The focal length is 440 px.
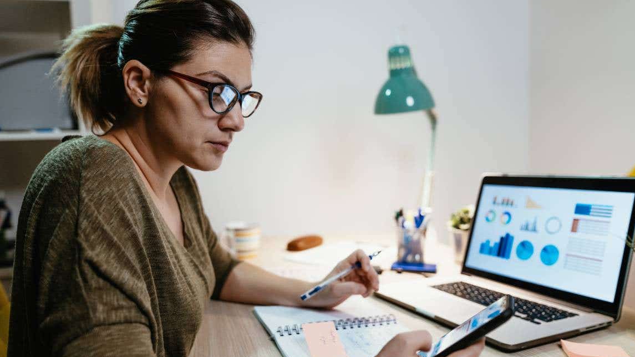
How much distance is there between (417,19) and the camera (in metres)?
1.85

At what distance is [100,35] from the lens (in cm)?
85

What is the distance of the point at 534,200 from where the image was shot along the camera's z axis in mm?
1024

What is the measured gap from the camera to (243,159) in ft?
5.77

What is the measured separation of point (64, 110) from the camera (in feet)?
4.63

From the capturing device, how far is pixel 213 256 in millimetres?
1112

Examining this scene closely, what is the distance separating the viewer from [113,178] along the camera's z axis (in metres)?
0.64

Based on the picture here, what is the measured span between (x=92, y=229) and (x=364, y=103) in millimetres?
1408

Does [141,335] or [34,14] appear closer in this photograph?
[141,335]

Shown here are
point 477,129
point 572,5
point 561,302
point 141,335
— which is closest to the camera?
point 141,335

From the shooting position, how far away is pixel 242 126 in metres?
0.86

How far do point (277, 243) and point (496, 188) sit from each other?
0.84 m

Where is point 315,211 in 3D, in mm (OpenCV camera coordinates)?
(-8, 139, 1847)

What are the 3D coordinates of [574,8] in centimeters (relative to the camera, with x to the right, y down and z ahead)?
(95, -63, 162)

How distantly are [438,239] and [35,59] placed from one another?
67.3 inches

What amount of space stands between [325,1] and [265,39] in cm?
30

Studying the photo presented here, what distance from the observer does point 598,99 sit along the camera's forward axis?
5.05 ft

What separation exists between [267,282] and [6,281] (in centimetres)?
99

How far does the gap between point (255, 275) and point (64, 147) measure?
0.54 metres

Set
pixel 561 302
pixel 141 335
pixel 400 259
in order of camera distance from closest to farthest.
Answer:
pixel 141 335
pixel 561 302
pixel 400 259

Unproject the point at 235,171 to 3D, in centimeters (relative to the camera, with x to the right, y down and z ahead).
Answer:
(-33, -3, 176)

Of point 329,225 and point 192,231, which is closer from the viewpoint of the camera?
point 192,231

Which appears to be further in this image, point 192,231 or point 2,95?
point 2,95
